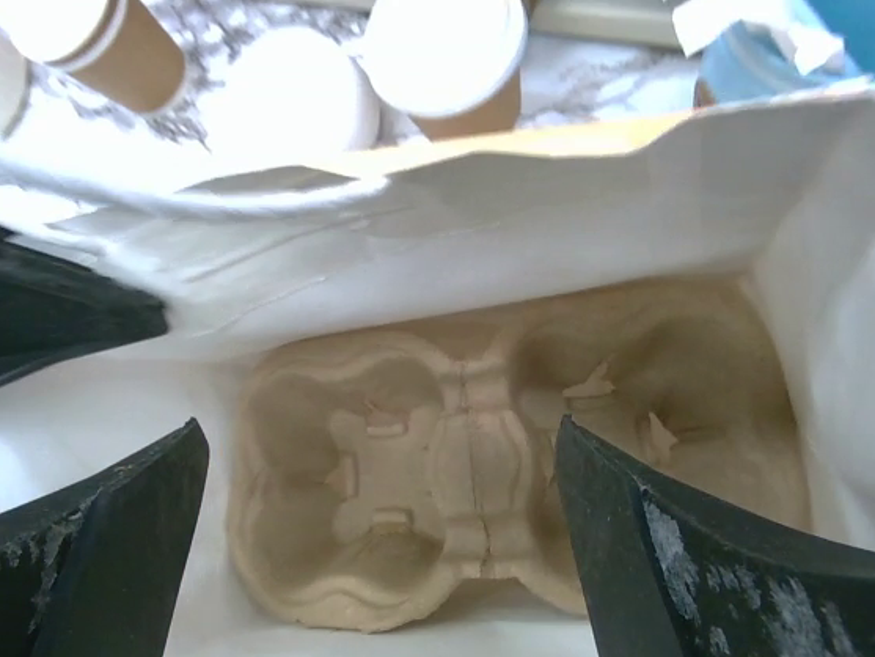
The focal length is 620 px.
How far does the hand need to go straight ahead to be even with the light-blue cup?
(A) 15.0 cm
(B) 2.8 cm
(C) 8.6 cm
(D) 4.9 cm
A
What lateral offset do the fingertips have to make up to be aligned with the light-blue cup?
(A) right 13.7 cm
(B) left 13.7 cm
A
